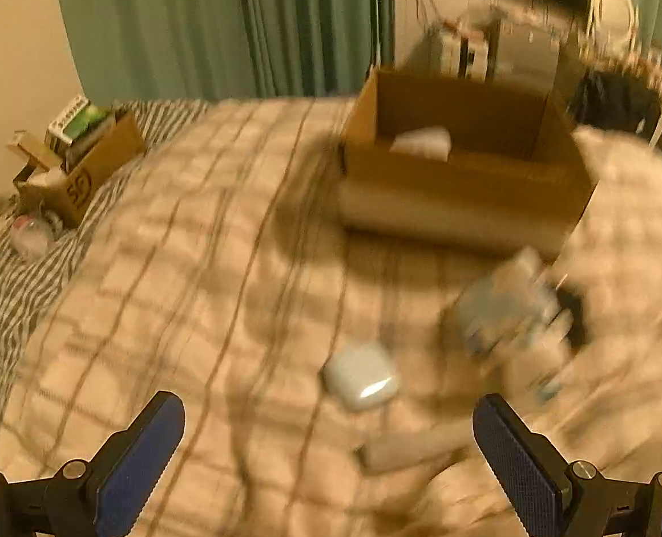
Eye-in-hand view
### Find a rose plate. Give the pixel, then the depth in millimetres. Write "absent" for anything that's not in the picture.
absent

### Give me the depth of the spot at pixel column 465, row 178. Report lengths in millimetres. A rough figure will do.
252

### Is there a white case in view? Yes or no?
yes

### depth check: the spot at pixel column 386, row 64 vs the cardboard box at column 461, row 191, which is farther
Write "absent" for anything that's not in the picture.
spot at pixel column 386, row 64

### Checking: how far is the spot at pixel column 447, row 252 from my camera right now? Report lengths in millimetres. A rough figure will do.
324

